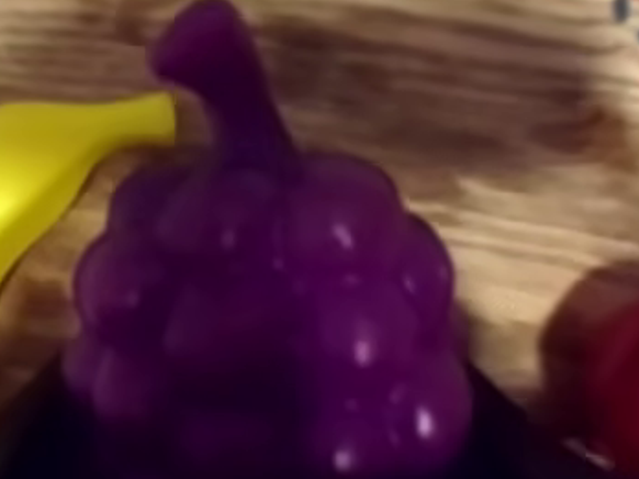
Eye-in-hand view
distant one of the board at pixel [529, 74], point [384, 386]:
the board at pixel [529, 74]
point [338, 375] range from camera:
8.8 cm
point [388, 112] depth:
16.3 cm
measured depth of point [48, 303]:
16.6 cm
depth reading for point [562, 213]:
16.2 cm
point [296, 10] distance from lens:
16.1 cm
